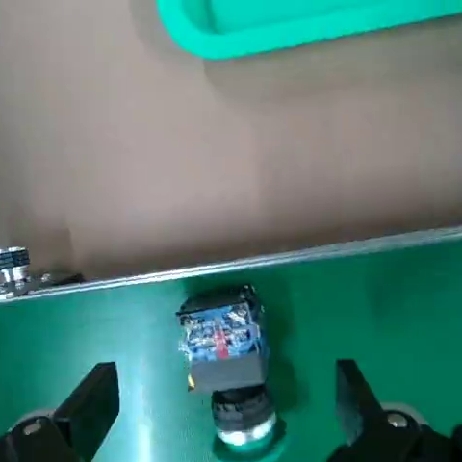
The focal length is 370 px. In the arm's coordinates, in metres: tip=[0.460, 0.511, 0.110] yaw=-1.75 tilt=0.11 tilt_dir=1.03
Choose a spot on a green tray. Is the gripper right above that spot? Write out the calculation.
Green tray: pixel (224, 38)
Going straight down, the gripper lands at: (240, 336)
Gap right in the image ≈ -0.012 m
Gap up in the image ≈ 0.162 m
Image right, in the arm's axes = (cos(yaw), sin(yaw)) = (cos(-1.75), sin(-1.75)) = (-0.178, -0.984)
Image up, in the arm's axes = (-sin(yaw), cos(yaw)) = (0.984, -0.178)
Move = gap right · image right + gap up · image up = -0.012 · (-0.178, -0.984) + 0.162 · (0.984, -0.178) = (0.162, -0.017) m
Goal = tip + move = (0.460, 0.511) + (0.162, -0.017) = (0.622, 0.494) m
Length of the move = √(0.162² + (-0.017)²) = 0.163 m
Lined up (within 0.02 m)? 0.163 ≥ 0.02, so no
